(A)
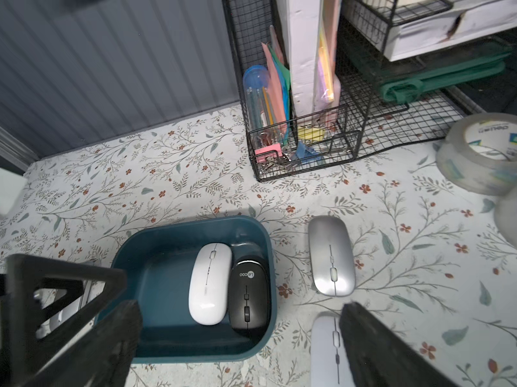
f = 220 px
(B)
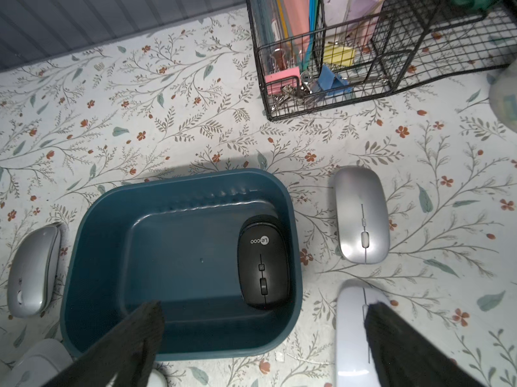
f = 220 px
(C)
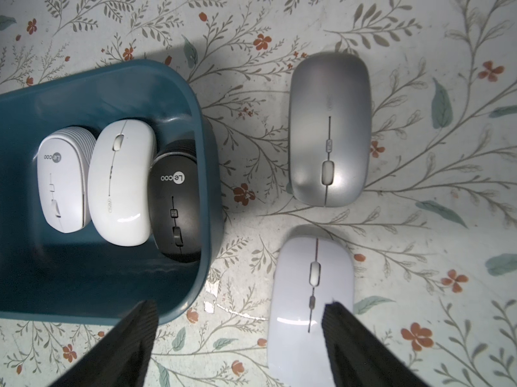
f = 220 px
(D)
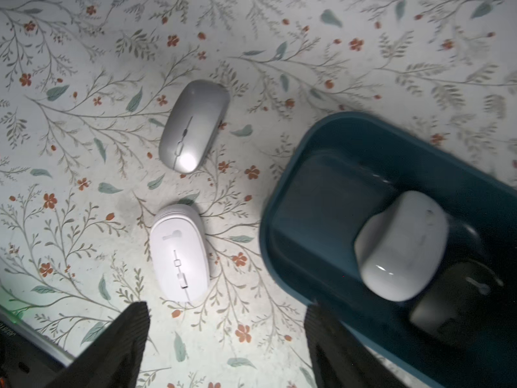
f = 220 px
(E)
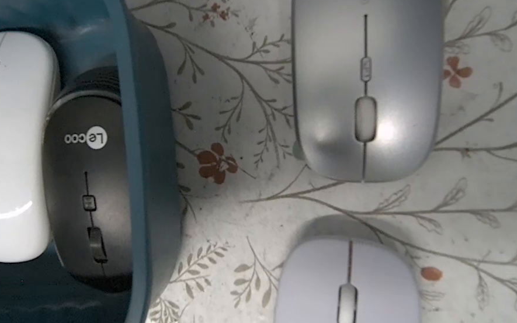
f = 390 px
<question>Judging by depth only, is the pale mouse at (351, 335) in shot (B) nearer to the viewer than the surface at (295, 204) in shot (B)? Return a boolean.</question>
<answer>True</answer>
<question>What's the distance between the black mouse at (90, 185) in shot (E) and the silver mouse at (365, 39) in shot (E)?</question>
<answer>Roughly 126mm.</answer>
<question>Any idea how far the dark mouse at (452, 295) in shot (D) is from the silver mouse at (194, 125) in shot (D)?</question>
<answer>About 298mm.</answer>
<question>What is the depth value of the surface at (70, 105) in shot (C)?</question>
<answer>About 169mm from the camera.</answer>
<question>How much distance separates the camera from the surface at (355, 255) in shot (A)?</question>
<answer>I'd estimate 329mm.</answer>
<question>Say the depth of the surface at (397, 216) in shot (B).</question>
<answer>Somewhere near 258mm.</answer>
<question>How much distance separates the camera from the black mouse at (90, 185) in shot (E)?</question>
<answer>Depth: 164mm.</answer>
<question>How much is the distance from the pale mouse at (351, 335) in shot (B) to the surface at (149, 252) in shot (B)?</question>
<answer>Approximately 258mm.</answer>
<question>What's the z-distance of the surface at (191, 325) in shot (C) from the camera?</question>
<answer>About 200mm from the camera.</answer>
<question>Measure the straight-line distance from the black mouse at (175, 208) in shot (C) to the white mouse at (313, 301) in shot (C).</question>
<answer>That's roughly 121mm.</answer>
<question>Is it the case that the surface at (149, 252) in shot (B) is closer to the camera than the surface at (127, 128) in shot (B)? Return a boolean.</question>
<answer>True</answer>
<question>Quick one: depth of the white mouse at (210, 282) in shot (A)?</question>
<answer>That's 307mm.</answer>
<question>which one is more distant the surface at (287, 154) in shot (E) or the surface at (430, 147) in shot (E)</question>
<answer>The surface at (287, 154) in shot (E) is the farther one.</answer>
